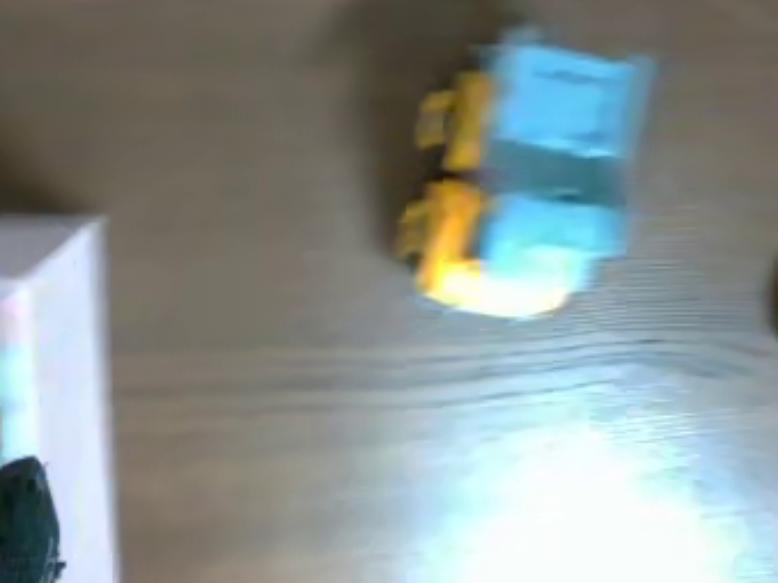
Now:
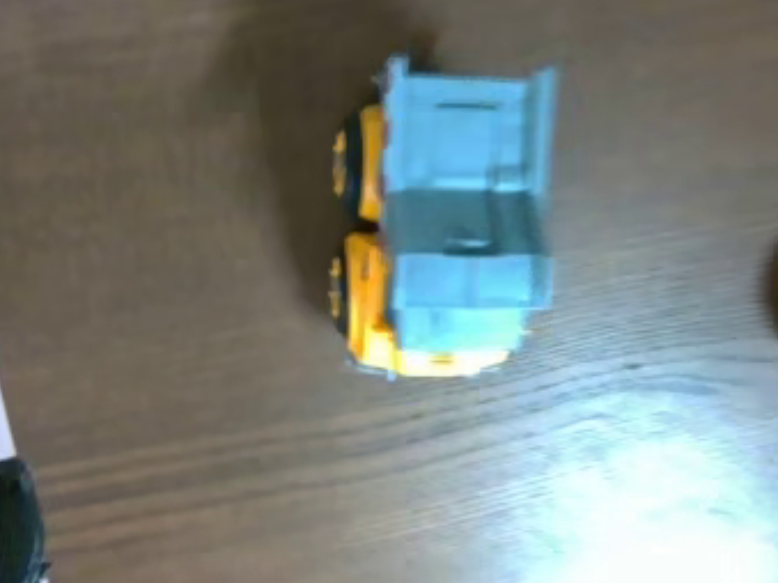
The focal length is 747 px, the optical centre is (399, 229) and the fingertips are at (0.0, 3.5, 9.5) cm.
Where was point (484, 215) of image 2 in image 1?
[574, 172]
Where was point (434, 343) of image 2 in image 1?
[513, 275]
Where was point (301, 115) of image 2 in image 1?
[401, 73]
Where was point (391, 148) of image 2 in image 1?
[505, 103]
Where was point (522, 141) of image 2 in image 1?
[615, 114]
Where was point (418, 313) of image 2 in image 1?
[506, 247]
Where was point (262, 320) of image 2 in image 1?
[340, 248]
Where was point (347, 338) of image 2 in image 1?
[416, 273]
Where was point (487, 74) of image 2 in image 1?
[591, 54]
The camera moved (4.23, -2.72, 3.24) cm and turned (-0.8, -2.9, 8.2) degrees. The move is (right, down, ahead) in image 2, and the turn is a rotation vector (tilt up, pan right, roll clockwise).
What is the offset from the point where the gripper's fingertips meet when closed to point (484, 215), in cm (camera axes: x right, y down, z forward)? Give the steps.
Same point in image 1: (574, 172)
Lens distortion: small
Corrected for the turn = (574, 172) rotated by (0.8, 2.9, -8.2) degrees = (604, 133)
Shift in x = 604 − 484 = 120 px
Pixels from centre = 604 − 399 = 205 px
Depth = (focal length × move right − pixels from centre × move ahead) ÷ shift = (747 × 4.23 − 205 × 3.24) ÷ 120 = (3159.81 − 664.2) ÷ 120 = 2495.61 ÷ 120 = 20.8 cm
Right of the camera = (x − centre x) × depth ÷ focal length = (484 − 399) × 20.8 ÷ 747 = 2.4 cm
Down from the camera = (y − centre y) × depth ÷ focal length = (215 − 229) × 20.8 ÷ 747 = -0.4 cm
Offset = (right, down, depth) − fingertips = (2.4, -0.4, 20.8) − (0.0, 3.5, 9.5) = (2.4, -3.9, 11.3) cm
Between the fingers? no
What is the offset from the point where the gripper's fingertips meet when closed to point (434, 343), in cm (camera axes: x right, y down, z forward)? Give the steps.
Same point in image 1: (513, 275)
Lens distortion: small
Corrected for the turn = (513, 275) rotated by (0.8, 2.9, -8.2) degrees = (557, 245)
Shift in x = 557 − 434 = 123 px
Pixels from centre = 557 − 399 = 158 px
Depth = (focal length × move right − pixels from centre × move ahead) ÷ shift = (747 × 4.23 − 158 × 3.24) ÷ 123 = (3159.81 − 511.92) ÷ 123 = 2647.89 ÷ 123 = 21.5 cm
Right of the camera = (x − centre x) × depth ÷ focal length = (434 − 399) × 21.5 ÷ 747 = 1.0 cm
Down from the camera = (y − centre y) × depth ÷ focal length = (343 − 229) × 21.5 ÷ 747 = 3.3 cm
Offset = (right, down, depth) − fingertips = (1.0, 3.3, 21.5) − (0.0, 3.5, 9.5) = (1.0, -0.2, 12.0) cm
Between the fingers? no
